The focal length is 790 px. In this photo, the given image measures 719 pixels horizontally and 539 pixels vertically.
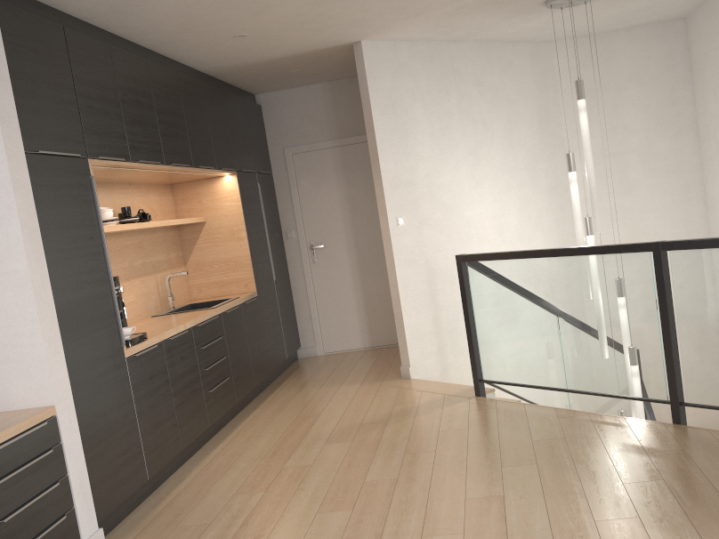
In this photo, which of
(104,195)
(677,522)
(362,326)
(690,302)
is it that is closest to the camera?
(677,522)

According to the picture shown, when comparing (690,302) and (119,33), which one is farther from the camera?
(119,33)

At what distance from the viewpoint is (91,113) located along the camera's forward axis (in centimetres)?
434

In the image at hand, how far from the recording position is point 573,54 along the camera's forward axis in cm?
746

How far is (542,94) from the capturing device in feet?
24.2

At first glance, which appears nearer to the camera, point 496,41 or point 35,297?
point 35,297

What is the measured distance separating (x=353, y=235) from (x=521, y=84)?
2.16m

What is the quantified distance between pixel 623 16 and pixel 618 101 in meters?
0.90

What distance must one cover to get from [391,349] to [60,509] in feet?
15.2

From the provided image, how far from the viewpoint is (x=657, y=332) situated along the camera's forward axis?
14.0ft

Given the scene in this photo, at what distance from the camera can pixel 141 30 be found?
4.92 metres

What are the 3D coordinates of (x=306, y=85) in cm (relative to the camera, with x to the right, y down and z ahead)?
(-52, -182, 787)

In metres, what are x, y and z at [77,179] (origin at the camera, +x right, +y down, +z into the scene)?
(-1.45, -0.46, 4.09)

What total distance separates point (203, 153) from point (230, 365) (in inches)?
63.7

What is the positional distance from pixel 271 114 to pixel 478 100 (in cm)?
218

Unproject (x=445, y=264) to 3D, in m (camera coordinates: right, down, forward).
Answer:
(0.72, -0.04, 6.61)

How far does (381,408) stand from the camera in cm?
557

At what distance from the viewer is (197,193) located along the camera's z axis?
6.86 m

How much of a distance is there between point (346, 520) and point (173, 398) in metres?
1.67

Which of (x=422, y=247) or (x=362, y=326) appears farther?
(x=362, y=326)

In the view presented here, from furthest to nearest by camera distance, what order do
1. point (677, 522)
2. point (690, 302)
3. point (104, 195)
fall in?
point (104, 195) > point (690, 302) > point (677, 522)

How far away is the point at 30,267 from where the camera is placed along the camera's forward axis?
11.6 feet

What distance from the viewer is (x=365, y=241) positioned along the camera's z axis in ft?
26.0
